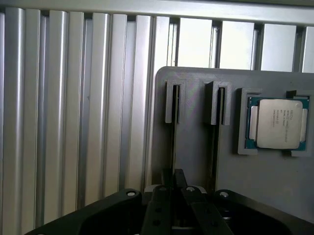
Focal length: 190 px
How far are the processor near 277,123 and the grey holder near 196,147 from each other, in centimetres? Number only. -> 7
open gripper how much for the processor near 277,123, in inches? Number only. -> 2
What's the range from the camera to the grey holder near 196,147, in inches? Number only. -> 7
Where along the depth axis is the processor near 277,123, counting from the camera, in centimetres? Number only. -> 16
